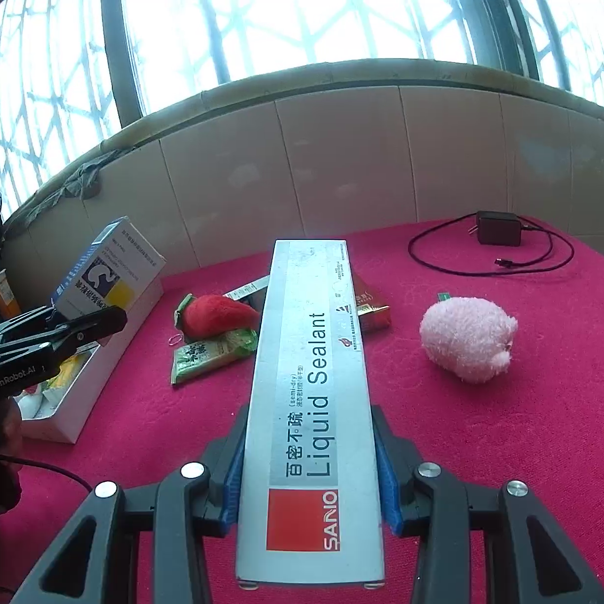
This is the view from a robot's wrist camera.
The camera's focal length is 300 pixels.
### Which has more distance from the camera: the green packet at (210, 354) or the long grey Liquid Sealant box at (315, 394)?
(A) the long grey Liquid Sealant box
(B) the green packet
B

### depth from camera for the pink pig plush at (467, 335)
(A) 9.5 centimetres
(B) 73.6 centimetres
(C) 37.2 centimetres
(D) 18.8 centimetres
D

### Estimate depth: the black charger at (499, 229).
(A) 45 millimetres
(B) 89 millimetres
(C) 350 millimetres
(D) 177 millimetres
C

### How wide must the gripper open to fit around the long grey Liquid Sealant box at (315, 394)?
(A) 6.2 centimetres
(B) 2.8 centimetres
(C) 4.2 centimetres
C

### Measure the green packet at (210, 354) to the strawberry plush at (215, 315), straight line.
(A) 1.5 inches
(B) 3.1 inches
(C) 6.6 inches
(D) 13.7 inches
A

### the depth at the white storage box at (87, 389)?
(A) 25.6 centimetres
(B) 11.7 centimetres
A

